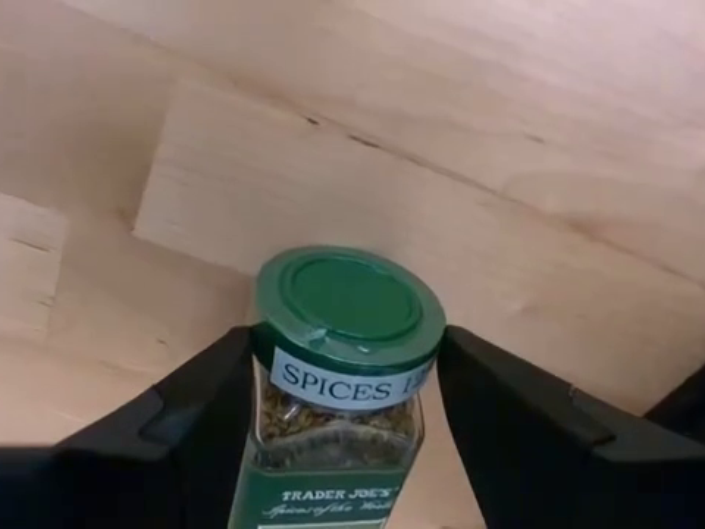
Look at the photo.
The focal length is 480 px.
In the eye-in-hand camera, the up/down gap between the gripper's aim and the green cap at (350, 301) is 11 mm up.
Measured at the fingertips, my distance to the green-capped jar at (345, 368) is 18 mm.
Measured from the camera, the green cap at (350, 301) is 107 mm away.
